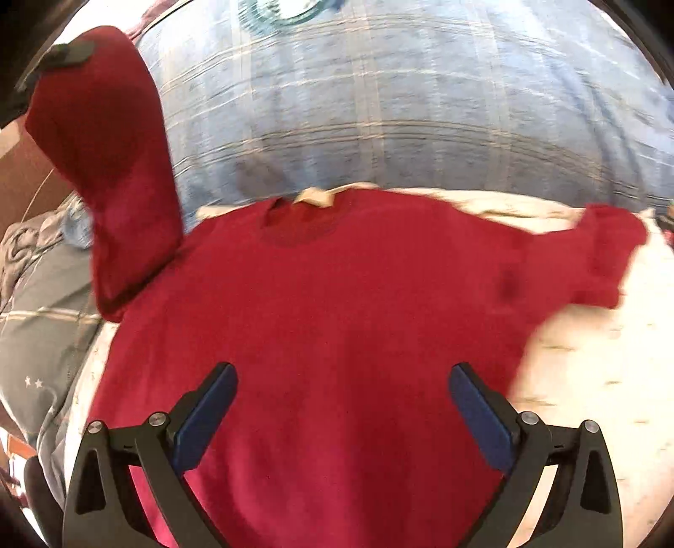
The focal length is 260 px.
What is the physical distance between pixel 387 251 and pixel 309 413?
13.6 cm

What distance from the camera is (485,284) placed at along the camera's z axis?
167mm

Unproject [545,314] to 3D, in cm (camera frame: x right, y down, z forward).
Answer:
(13.9, 1.9, 13.4)

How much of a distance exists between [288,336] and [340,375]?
4.4cm

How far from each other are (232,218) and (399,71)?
0.886 feet

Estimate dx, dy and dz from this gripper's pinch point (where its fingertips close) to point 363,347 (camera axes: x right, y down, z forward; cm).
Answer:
(1.3, 0.1, 2.5)

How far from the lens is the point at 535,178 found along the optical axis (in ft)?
0.776

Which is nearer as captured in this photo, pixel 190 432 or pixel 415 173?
pixel 190 432

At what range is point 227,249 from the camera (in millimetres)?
250

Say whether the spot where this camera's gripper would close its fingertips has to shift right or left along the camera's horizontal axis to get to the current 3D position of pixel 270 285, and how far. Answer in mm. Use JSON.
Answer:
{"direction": "left", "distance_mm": 57}

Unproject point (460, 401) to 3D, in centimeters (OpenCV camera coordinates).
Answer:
(5.1, 4.9, 9.5)

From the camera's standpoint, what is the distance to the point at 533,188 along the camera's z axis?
0.245 meters

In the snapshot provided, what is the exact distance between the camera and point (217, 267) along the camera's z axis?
0.750 ft

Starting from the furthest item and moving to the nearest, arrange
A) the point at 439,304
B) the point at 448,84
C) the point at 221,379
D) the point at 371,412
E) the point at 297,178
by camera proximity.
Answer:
the point at 297,178, the point at 448,84, the point at 439,304, the point at 371,412, the point at 221,379

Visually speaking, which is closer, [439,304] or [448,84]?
[439,304]

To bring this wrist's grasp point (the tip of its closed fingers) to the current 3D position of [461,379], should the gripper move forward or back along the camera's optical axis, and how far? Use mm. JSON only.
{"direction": "back", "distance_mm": 33}

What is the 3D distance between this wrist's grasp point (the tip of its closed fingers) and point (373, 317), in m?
0.046

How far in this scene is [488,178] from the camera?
10.17 inches

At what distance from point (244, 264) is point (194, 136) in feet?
0.780

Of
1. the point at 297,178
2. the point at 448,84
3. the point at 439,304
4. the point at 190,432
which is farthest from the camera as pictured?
the point at 297,178

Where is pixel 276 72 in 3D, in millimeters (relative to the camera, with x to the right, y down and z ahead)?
(-77, -261, 229)

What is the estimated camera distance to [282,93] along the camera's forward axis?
0.800ft

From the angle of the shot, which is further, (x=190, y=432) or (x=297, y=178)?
(x=297, y=178)

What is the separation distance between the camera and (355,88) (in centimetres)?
23.1

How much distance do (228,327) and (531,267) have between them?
23.5 centimetres

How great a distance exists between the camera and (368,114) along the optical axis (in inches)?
9.63

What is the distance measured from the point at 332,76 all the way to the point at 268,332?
283 mm
